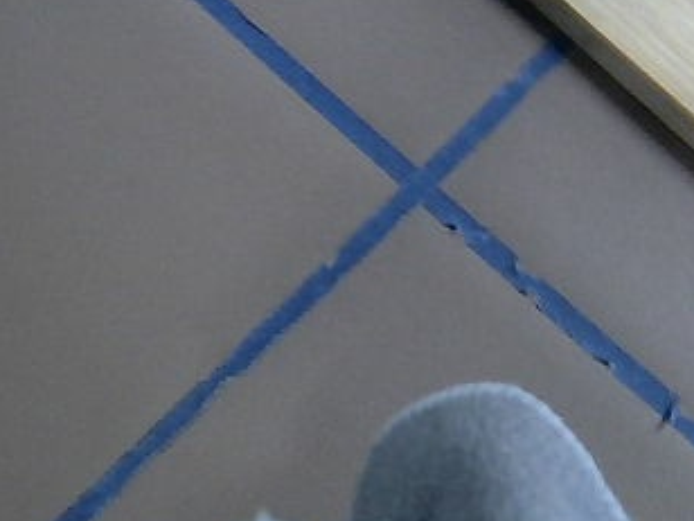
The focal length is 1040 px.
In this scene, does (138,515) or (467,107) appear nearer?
(138,515)

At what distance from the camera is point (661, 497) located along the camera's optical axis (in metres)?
0.36

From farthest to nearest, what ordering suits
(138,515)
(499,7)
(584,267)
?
(499,7)
(584,267)
(138,515)

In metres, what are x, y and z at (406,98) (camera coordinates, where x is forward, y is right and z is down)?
(0.412, 0.023, -0.062)

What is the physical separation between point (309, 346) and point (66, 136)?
12.6 centimetres

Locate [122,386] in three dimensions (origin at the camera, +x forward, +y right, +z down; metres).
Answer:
(0.377, -0.082, 0.046)

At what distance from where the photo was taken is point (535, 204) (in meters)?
0.40

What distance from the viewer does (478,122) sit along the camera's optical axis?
1.338ft

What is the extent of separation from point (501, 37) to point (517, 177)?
0.06 m

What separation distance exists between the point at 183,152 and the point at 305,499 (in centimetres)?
14.1

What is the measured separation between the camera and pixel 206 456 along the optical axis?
14.51 inches

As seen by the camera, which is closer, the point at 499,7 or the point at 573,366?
the point at 573,366

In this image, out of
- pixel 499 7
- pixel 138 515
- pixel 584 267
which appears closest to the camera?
pixel 138 515

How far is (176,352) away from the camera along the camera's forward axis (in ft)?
1.25

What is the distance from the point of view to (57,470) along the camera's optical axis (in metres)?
0.37

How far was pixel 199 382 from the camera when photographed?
0.38 meters

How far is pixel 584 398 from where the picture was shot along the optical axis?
0.37 metres

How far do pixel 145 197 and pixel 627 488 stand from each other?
20.8 centimetres

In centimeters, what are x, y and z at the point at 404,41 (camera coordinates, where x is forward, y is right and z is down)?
(41.9, 2.3, -8.5)

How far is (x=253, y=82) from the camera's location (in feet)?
1.36

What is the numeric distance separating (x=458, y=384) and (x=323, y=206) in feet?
0.28
